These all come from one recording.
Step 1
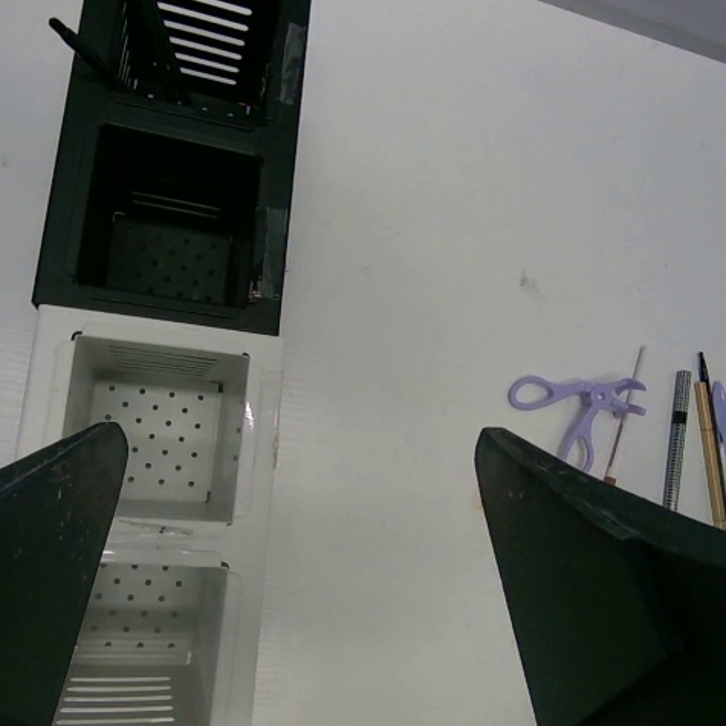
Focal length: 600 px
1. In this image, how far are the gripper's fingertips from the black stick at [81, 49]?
20.3 cm
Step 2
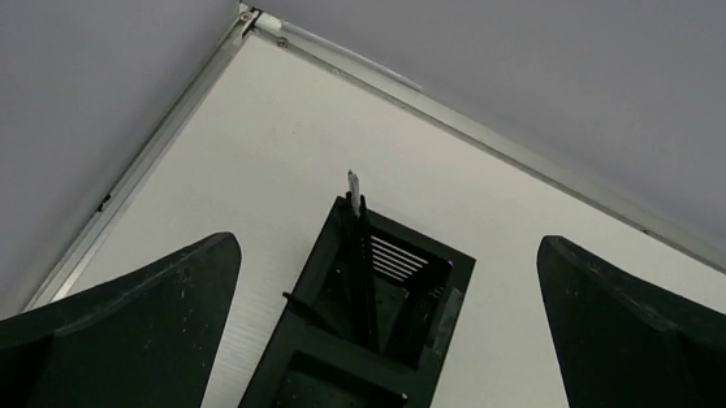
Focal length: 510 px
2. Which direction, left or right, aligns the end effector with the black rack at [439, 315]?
Right
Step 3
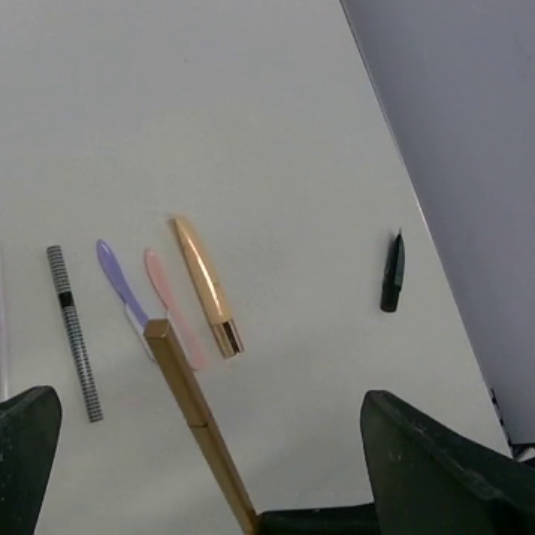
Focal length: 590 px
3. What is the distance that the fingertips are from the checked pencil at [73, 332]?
28.3 cm
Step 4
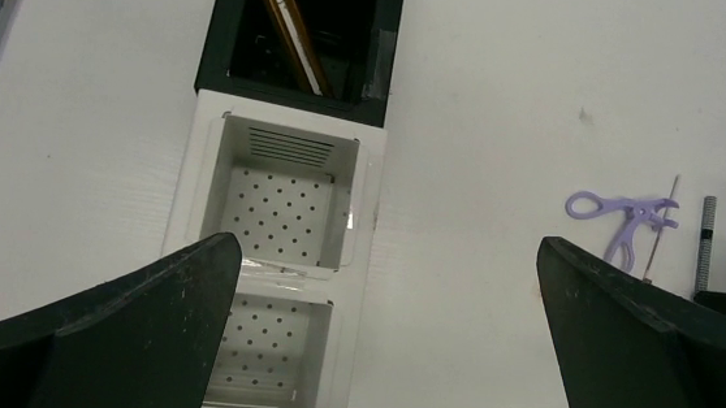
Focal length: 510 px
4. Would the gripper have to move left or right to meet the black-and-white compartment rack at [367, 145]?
Left
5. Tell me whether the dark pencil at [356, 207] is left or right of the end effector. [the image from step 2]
Left
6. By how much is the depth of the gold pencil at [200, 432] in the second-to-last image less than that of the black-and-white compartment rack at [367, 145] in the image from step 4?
11.7 cm
